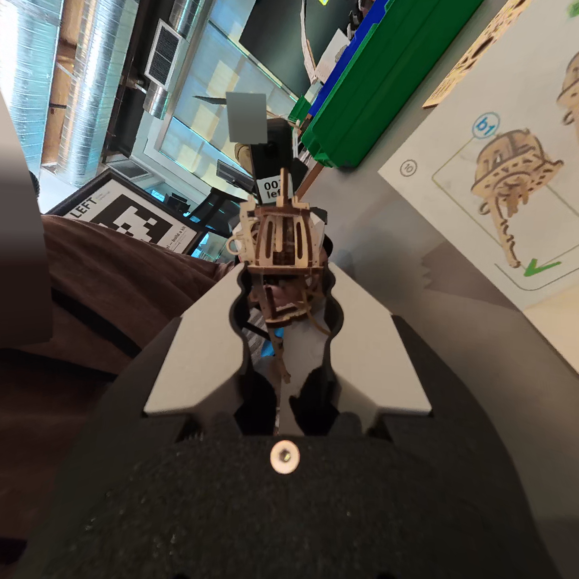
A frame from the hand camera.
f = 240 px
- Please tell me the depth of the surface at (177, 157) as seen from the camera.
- That's 4.97 m.
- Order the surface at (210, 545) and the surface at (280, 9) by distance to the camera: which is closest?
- The closer one is the surface at (210, 545).
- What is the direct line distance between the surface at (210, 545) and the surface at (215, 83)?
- Straight line: 5.75 m.
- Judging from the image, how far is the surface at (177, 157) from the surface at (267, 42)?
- It's about 2.89 m.
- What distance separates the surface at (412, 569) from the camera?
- 0.04 m, roughly.
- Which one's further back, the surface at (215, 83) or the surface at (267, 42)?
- Looks like the surface at (215, 83).
